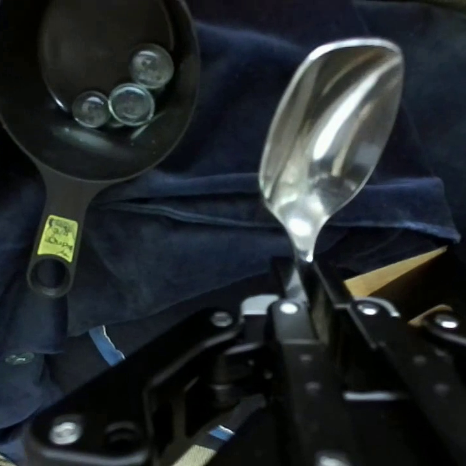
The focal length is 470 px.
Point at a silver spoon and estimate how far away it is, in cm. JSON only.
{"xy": [332, 123], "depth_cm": 14.1}
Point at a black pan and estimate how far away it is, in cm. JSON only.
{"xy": [62, 43], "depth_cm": 20.4}
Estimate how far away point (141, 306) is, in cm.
27.1
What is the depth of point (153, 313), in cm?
27.0
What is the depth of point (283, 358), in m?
0.10
